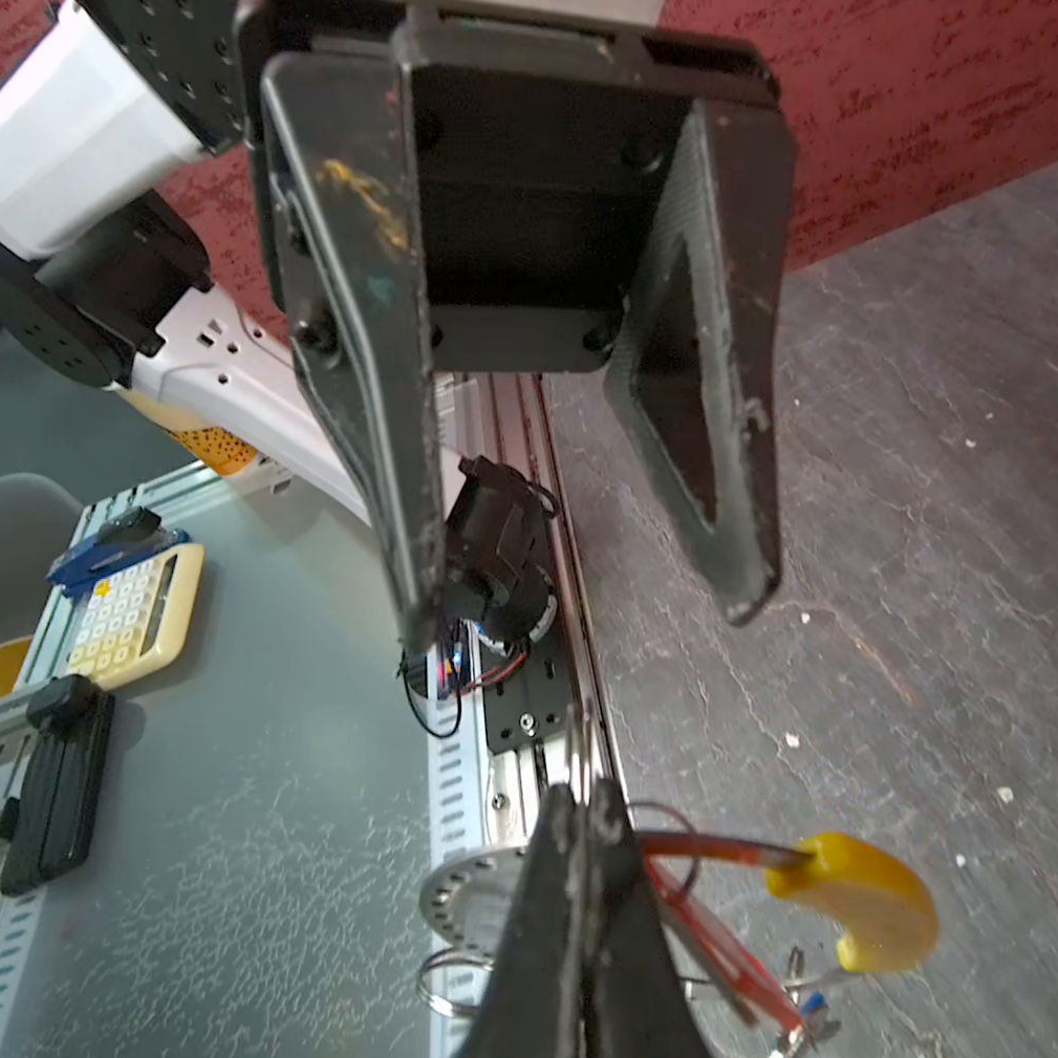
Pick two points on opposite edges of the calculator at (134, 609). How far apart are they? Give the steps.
True size ≈ 12.1 cm
Edges: (115, 687), (148, 558)
Apparent size = √((148 - 115)² + (687 - 558)²) = 133 px
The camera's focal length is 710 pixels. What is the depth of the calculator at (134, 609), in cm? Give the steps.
Distance from the camera = focal length · true size / apparent size = 710 · 12.1 / 133 = 64.6 cm
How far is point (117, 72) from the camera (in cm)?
23.8
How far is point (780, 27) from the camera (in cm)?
61.4
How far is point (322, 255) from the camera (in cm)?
10.0
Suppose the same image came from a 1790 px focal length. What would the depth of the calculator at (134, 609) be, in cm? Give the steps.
Distance from the camera = focal length · true size / apparent size = 1790 · 12.1 / 133 = 162.8 cm
